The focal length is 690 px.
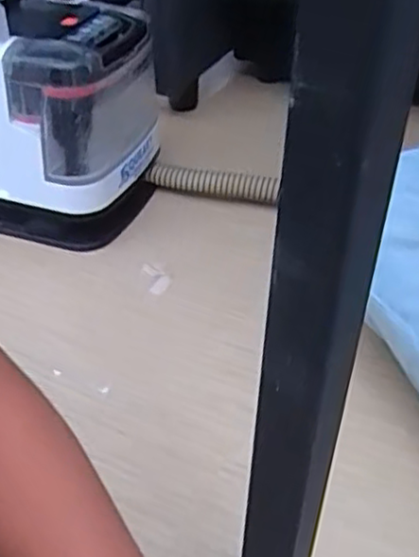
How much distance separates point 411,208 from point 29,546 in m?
0.381

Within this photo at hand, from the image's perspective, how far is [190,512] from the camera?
53.7 cm

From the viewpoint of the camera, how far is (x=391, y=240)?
54.7cm

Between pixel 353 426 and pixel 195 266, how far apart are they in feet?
0.865

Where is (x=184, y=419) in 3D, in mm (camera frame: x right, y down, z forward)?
(-22, 122, 600)

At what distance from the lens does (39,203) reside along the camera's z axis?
2.461ft

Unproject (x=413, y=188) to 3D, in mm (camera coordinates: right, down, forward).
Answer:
(160, -71, 555)

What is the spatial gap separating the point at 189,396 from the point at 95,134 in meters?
0.319

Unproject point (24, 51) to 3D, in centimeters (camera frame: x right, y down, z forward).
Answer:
(-18.5, -22.8, 67.7)

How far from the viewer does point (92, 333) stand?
678 mm

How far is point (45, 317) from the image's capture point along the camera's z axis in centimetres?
68.8

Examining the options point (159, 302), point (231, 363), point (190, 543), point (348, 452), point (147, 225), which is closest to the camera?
point (190, 543)

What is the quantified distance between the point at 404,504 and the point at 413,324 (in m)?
0.141

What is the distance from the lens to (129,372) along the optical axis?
2.105 ft

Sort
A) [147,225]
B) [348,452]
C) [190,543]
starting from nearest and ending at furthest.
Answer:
[190,543]
[348,452]
[147,225]

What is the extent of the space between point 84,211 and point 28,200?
0.064m

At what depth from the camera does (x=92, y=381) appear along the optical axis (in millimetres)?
627

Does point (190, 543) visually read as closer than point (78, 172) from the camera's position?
Yes

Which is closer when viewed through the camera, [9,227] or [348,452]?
[348,452]

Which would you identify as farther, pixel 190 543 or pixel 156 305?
pixel 156 305

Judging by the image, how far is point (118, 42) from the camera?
0.729 metres

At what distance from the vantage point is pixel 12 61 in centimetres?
66.9

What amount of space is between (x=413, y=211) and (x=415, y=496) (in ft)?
0.724
